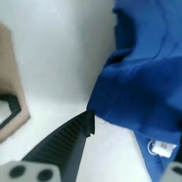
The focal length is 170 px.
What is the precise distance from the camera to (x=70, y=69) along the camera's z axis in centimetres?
12.7

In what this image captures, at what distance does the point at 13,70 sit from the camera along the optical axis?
0.430ft

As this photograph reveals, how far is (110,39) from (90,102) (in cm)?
4.8

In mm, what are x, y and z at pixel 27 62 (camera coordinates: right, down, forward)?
(-46, -21, 128)

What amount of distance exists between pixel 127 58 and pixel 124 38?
14 millimetres

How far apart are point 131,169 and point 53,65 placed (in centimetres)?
11.1

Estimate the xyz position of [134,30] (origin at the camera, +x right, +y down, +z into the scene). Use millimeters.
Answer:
(28, -40, 111)

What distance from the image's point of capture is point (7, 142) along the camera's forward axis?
0.150 meters

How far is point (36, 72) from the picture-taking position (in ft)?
0.424

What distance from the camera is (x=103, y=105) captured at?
0.126m

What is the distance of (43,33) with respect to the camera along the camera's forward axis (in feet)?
0.397

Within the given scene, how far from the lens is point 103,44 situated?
4.74 inches

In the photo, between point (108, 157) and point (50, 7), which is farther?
point (108, 157)

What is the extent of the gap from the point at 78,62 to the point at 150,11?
5.8 cm

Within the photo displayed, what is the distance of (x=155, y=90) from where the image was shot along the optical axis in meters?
0.121
